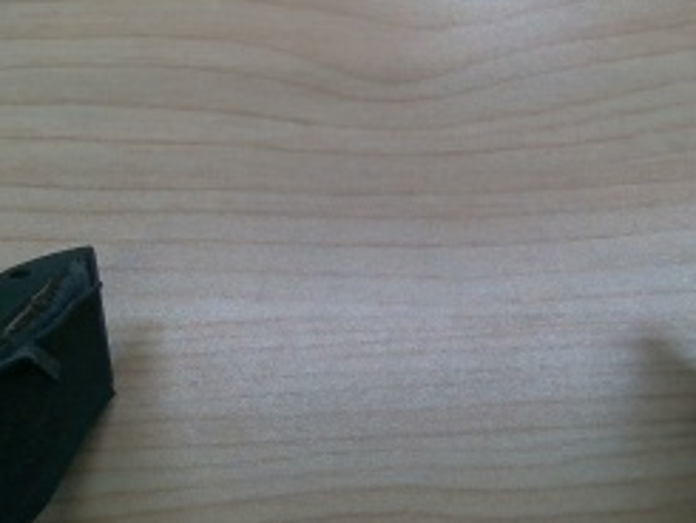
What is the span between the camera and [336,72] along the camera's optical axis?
117 millimetres

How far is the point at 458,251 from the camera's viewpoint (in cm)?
10.0

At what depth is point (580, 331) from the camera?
9.5cm

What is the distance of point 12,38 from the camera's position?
4.85 inches

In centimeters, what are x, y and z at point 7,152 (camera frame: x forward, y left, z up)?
(11.1, 6.2, 2.0)

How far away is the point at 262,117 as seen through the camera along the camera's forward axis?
0.113 m

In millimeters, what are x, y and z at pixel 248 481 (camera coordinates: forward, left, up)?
(87, 14, -31)

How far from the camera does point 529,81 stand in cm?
11.6

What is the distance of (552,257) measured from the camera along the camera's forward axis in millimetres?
100

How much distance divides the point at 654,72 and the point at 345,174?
0.063m

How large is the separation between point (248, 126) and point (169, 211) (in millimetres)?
22

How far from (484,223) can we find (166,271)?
0.053 meters

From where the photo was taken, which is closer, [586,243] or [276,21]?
[586,243]

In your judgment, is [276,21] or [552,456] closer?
[552,456]

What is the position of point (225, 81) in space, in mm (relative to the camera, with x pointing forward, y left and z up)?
(117, 23, 34)

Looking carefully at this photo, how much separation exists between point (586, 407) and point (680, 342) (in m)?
0.019

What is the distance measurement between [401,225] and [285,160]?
2.4 cm

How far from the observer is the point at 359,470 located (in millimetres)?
87

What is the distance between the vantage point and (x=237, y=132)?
0.367 feet

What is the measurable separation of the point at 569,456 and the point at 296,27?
92mm
